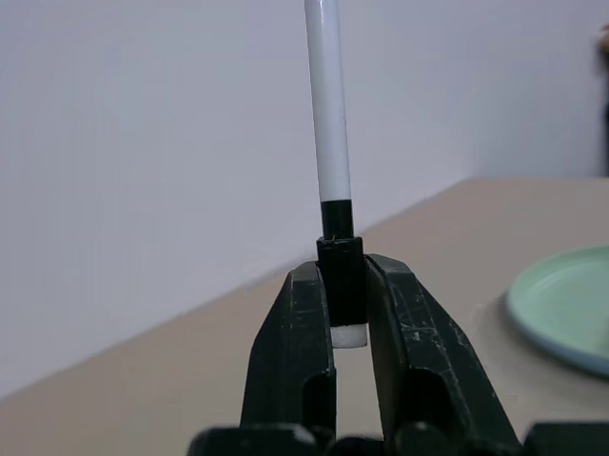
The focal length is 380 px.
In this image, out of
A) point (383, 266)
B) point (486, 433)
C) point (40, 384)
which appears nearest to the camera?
point (486, 433)

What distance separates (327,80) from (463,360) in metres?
0.072

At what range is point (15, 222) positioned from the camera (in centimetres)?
47.6

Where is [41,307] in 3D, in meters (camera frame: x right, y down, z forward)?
(-0.358, 0.105, 0.504)

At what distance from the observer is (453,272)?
479 mm

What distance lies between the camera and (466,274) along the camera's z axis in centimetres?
46.7

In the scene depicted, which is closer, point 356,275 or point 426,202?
point 356,275

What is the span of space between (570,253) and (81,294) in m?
0.627

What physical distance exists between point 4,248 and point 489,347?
573mm

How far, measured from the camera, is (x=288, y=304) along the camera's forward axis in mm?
75

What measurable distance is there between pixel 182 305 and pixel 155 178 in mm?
206

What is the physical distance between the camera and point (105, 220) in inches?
20.85

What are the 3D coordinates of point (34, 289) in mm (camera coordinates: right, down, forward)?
(-363, 79, 497)

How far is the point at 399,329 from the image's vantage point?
6.8 centimetres

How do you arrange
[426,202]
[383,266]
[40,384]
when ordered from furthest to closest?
[426,202] > [40,384] > [383,266]

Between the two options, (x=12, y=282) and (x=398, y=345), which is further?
(x=12, y=282)

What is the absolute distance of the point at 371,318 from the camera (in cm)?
9.0

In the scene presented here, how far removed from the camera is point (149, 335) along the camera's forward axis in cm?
51.8

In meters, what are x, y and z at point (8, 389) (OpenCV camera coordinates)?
(-0.383, 0.207, 0.479)

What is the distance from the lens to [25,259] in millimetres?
487

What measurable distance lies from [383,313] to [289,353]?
0.073 feet

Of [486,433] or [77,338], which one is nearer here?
[486,433]

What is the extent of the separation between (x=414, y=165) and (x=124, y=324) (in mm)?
624
